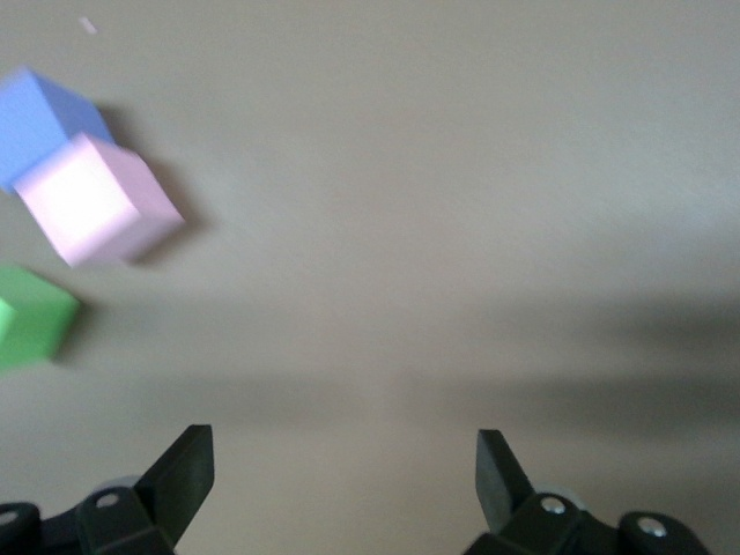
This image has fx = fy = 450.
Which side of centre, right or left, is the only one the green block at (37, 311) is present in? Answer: left
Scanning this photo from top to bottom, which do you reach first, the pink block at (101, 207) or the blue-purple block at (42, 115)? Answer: the blue-purple block
